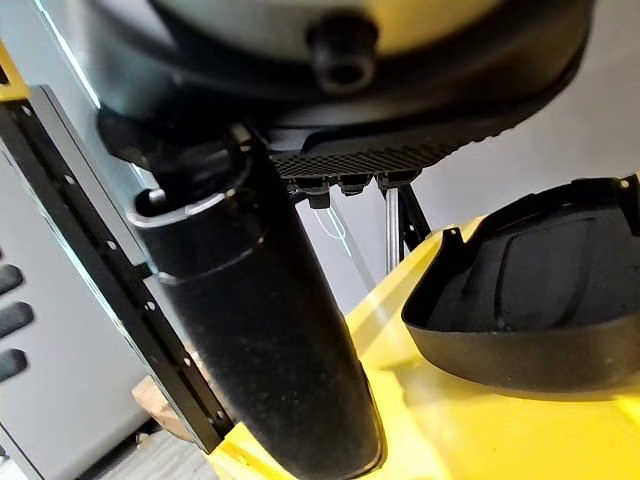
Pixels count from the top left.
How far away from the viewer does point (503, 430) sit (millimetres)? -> approximately 139mm
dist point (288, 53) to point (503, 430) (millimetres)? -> approximately 171mm
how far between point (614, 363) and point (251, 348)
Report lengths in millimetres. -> approximately 160mm
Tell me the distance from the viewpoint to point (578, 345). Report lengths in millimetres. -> approximately 131mm
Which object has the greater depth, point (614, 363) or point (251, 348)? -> point (614, 363)
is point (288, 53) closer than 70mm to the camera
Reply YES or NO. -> YES
